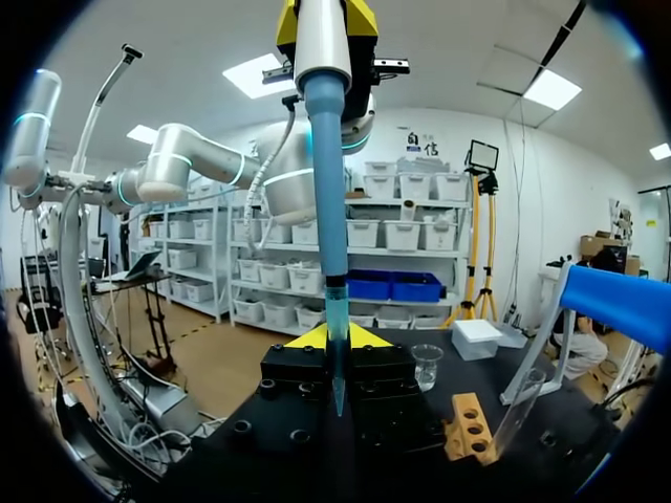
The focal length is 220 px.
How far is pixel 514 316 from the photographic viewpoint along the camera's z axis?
1.92m

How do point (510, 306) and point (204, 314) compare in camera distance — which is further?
point (204, 314)

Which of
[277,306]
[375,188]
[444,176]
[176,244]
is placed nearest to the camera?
[444,176]

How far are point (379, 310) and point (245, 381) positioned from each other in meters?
1.35

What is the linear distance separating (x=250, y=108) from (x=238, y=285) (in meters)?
2.18

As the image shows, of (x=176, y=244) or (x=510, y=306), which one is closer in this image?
(x=510, y=306)

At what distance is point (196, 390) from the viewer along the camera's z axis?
1028 mm

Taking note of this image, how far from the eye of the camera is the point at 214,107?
2.09m

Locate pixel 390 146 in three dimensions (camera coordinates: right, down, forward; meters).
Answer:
(0.565, -1.106, 2.267)

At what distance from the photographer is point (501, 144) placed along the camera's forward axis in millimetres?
1941

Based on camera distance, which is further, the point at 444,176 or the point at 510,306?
the point at 510,306

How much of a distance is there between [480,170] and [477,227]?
468 mm

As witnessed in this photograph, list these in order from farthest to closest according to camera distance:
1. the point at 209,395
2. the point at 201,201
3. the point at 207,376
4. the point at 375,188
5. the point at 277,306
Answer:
the point at 201,201 > the point at 277,306 > the point at 375,188 > the point at 207,376 > the point at 209,395

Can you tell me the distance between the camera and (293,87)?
1.85m

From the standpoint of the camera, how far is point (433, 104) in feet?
6.67

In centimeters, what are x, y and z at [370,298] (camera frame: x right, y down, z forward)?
(25.3, 44.2, 178.8)

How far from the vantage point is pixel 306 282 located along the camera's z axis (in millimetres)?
1864

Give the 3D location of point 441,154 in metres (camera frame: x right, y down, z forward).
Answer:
(1.134, -1.005, 2.136)

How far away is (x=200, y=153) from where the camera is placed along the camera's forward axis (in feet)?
1.42

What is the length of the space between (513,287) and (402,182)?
178.2cm

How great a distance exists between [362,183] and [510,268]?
1962 millimetres

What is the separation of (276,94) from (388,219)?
1.91 m

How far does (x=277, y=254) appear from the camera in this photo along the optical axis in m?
2.55
